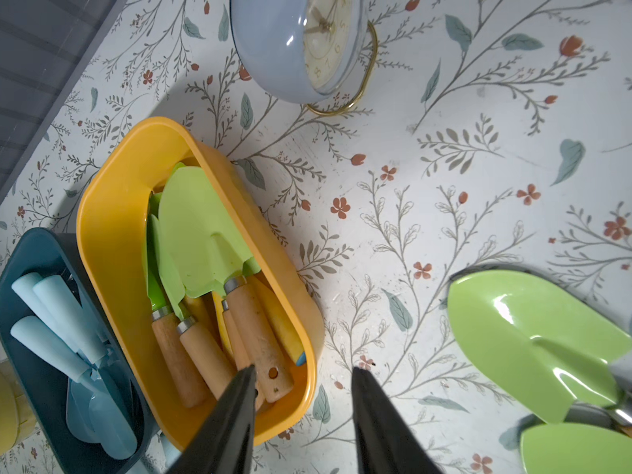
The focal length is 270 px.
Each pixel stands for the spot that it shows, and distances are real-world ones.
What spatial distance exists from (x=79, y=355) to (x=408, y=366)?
0.346m

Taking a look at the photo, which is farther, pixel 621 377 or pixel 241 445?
pixel 621 377

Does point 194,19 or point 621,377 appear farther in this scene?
point 194,19

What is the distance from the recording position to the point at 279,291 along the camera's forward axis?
0.577ft

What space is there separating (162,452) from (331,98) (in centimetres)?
40.3

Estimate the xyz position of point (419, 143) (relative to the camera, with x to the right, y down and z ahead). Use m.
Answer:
(0.078, -0.066, 0.205)

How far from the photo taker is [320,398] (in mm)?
245

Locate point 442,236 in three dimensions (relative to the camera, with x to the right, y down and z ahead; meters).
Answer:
(0.095, 0.000, 0.205)

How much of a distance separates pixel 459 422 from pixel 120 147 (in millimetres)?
341

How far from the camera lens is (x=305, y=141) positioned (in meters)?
0.233

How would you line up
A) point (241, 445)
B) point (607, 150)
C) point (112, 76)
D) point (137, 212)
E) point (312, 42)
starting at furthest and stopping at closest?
point (112, 76) → point (137, 212) → point (607, 150) → point (312, 42) → point (241, 445)

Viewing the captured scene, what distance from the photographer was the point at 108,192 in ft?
0.790

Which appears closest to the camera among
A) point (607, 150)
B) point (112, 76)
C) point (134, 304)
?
point (607, 150)

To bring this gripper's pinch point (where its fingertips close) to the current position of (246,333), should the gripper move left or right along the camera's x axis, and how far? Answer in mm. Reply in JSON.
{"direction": "left", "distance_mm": 49}

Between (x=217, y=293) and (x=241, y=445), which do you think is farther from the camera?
(x=217, y=293)

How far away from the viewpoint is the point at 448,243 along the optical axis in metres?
0.204

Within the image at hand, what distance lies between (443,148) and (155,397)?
0.292m

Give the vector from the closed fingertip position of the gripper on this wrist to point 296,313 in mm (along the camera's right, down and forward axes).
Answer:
(-10, -2, 79)

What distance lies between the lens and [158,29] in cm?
27.6

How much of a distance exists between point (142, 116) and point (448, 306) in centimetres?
35.6

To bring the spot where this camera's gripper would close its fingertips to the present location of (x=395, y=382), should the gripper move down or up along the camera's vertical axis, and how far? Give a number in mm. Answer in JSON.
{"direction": "down", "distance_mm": 63}

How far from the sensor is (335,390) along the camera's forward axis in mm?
241

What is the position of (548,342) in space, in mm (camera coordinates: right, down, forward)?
(158, 67, 188)

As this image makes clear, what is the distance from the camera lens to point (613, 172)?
0.171 metres

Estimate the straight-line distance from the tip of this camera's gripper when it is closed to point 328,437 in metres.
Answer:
0.193

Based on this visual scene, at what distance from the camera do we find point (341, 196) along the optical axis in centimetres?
22.7

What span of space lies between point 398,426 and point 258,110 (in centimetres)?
24.7
